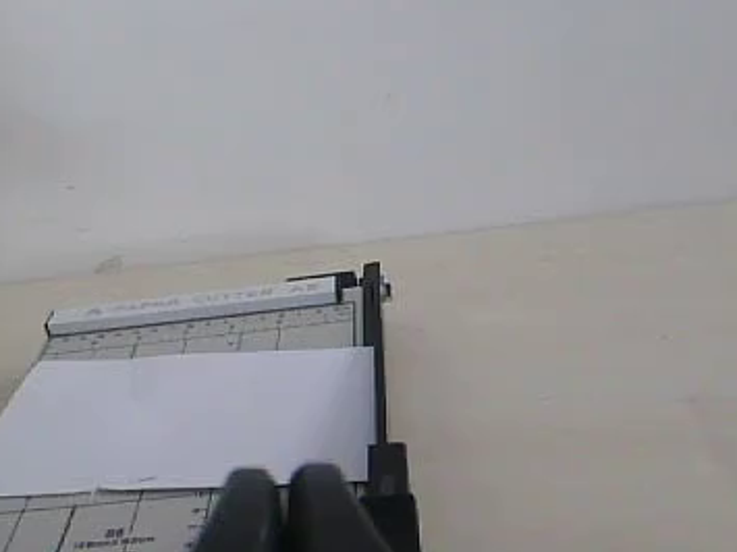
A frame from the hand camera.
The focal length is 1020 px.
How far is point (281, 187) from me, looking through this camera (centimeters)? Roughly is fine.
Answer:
69
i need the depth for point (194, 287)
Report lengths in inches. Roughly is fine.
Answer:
27
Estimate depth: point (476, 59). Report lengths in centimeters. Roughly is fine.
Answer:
65
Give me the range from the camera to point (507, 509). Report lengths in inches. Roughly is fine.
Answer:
18
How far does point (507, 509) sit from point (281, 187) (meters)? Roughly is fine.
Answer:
0.31
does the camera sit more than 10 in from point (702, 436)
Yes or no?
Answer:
Yes.
